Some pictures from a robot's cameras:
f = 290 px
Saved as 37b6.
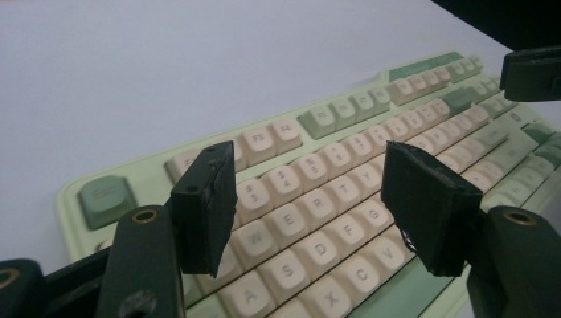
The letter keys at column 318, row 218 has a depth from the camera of 5.5 inches.
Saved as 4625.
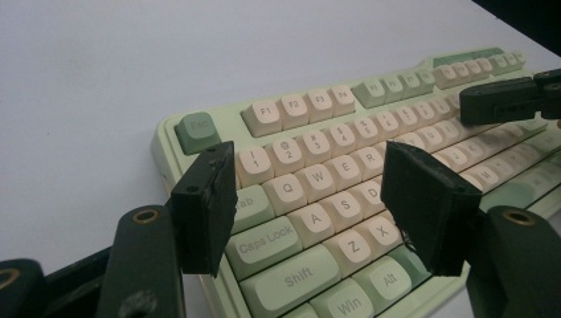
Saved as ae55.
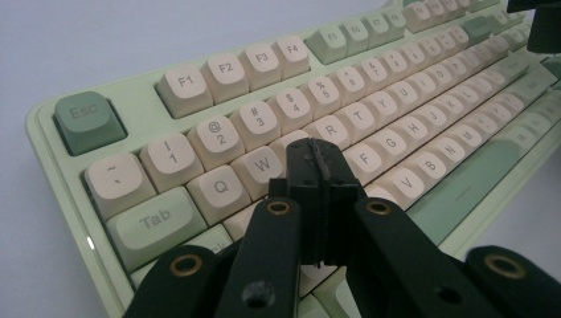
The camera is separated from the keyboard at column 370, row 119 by 5.5 inches.
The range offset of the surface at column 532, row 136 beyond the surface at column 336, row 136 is 1.4 inches.
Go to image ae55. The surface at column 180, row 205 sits 3.8 inches from the camera.
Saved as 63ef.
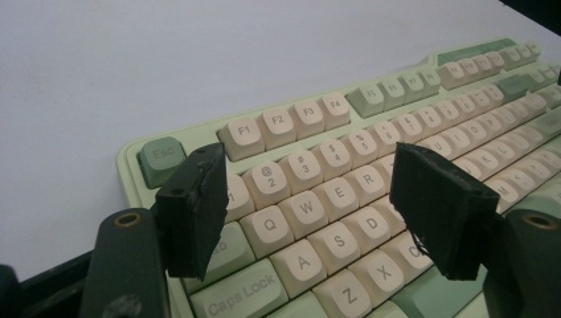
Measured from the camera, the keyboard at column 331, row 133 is 6.2 inches away.
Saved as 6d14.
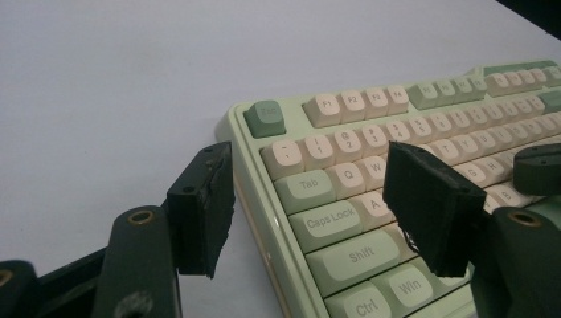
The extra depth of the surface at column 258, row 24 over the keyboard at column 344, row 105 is 4.6 inches.
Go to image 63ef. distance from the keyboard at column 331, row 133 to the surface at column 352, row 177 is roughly 1.2 inches
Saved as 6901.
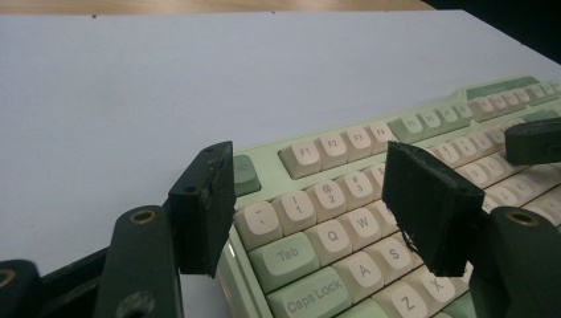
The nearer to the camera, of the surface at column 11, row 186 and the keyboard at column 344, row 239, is the keyboard at column 344, row 239.
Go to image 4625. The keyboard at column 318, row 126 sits 6.9 inches from the camera.
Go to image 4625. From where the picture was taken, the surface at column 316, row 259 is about 4.8 inches away.
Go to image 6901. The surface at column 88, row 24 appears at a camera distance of 10.5 inches.
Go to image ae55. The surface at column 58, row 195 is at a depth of 3.7 inches.
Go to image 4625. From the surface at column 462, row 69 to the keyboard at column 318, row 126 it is 6.2 inches.
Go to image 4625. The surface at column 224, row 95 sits 8.5 inches from the camera.
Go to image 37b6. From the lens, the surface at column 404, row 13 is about 16.7 inches away.
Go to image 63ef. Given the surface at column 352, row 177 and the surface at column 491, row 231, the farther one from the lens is the surface at column 352, row 177.
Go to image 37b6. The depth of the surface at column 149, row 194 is 5.2 inches.
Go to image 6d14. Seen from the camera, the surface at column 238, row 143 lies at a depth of 6.0 inches.
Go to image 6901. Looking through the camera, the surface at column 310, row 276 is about 4.7 inches away.
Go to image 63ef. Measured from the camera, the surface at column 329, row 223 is 5.1 inches away.
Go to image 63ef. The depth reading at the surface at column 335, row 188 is 5.3 inches.
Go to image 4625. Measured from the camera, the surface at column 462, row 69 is 9.5 inches away.
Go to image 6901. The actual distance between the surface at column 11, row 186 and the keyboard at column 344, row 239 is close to 6.9 inches.
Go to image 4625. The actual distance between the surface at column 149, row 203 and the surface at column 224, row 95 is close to 3.9 inches.
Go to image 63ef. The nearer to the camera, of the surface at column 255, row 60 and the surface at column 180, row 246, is the surface at column 180, row 246.
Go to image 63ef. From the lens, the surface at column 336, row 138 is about 6.2 inches away.
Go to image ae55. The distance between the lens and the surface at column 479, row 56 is 7.7 inches.
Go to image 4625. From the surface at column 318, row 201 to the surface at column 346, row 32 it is 9.8 inches.
